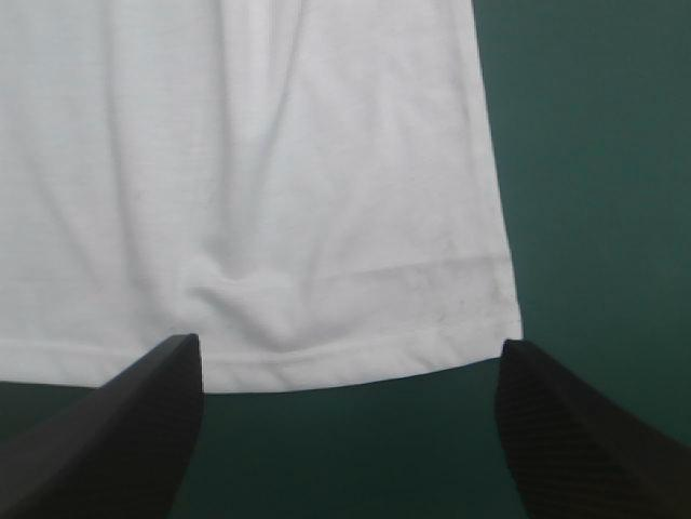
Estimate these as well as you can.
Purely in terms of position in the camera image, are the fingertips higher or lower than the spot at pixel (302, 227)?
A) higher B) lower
B)
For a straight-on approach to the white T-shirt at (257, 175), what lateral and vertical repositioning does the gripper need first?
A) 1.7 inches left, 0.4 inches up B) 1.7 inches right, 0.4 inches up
A)
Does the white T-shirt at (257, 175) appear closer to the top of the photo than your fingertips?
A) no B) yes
B)
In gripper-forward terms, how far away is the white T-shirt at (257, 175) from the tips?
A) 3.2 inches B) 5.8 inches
B)
